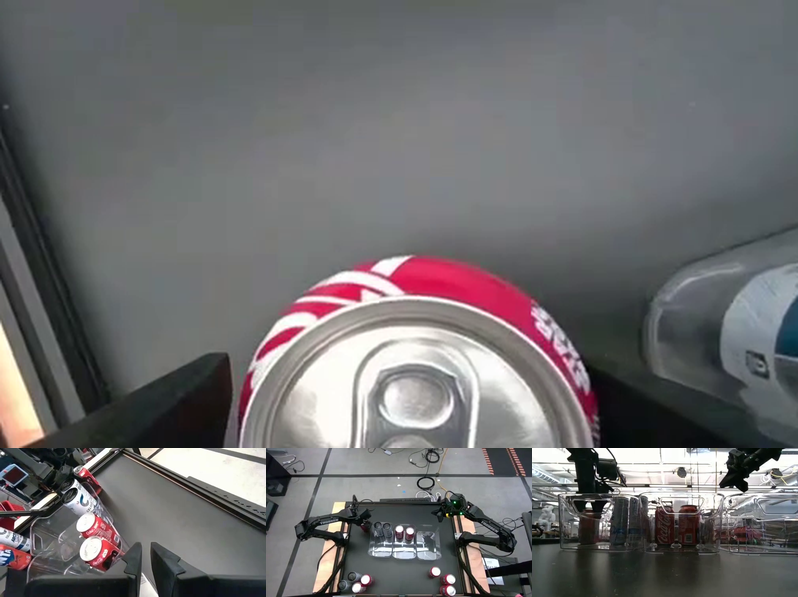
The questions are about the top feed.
> fingertips—the red soda can at (419, 426) distance?
0.9in.
